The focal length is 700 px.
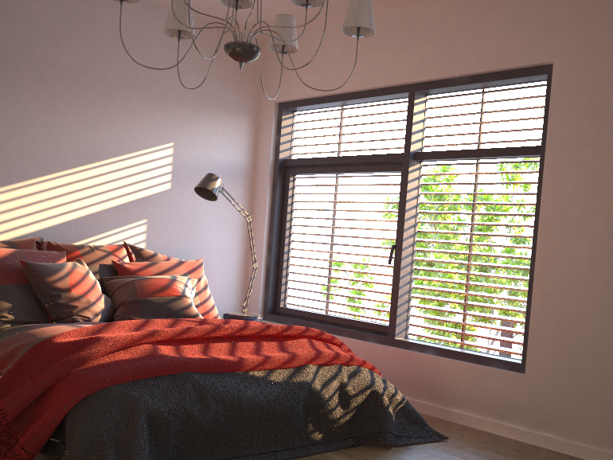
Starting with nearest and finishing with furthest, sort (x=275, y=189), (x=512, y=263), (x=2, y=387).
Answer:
(x=2, y=387), (x=512, y=263), (x=275, y=189)

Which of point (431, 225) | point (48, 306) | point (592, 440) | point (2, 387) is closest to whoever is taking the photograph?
point (2, 387)

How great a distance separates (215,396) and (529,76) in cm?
284

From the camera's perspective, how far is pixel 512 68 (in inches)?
182

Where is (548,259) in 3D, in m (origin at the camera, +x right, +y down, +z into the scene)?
(1.47, 0.18, 4.29)

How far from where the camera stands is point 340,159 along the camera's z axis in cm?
581

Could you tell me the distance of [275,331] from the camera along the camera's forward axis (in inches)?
158

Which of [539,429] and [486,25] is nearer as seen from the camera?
[539,429]

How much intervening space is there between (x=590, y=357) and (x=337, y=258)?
2.33 m

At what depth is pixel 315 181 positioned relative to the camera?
20.0 feet

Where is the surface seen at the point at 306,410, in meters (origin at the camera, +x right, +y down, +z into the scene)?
(0.00, 0.97, 3.75)

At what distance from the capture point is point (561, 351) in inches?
164

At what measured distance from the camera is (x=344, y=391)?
3.96 meters

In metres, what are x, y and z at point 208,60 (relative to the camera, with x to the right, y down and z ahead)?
(-0.83, -1.42, 6.05)

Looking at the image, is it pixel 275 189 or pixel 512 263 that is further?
pixel 275 189

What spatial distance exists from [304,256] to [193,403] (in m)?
3.00

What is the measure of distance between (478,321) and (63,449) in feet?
9.37

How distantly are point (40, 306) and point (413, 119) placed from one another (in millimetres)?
2881

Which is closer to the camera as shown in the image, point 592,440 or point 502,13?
point 592,440

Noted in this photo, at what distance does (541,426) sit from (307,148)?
3.09m

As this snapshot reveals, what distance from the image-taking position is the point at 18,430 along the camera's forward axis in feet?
10.2

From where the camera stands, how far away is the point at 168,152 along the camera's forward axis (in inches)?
229

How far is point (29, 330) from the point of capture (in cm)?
399
